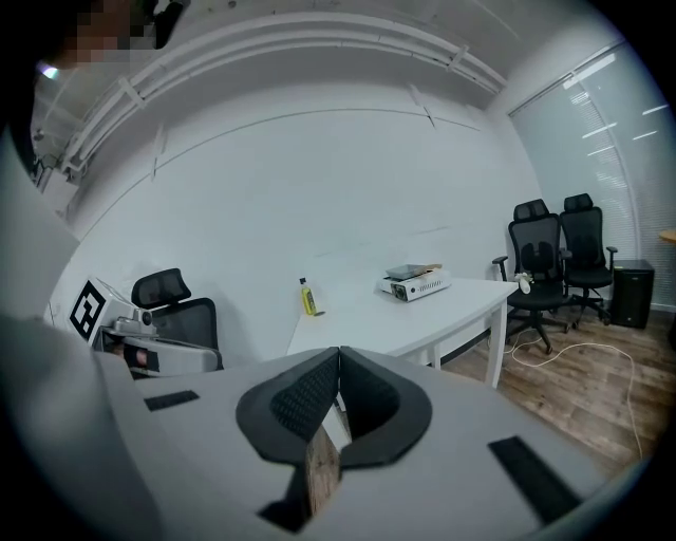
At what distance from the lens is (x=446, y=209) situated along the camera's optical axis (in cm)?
106.7

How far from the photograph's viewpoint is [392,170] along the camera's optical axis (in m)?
1.015

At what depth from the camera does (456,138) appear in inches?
43.18

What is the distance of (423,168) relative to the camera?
1.045 m

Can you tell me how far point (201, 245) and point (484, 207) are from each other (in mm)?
2299

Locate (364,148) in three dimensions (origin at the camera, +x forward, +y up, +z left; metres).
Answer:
(0.989, 0.875, -0.181)

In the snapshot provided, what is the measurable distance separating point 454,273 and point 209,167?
1984 millimetres

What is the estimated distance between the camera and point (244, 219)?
2.943ft

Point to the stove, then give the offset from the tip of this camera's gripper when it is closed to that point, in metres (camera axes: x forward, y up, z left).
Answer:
[415,282], offset (0.572, -0.006, -0.347)

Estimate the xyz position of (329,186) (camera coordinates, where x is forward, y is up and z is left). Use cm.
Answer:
(95.9, 53.4, 7.0)

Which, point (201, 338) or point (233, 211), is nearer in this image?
point (201, 338)

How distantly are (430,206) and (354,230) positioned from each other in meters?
0.624

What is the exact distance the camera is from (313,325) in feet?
2.278

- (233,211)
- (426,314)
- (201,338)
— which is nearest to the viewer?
(426,314)

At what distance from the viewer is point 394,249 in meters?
1.016

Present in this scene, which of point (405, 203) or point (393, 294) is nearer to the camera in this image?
point (393, 294)

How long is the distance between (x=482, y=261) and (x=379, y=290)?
3.290 ft

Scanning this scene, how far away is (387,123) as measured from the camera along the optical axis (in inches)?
39.81
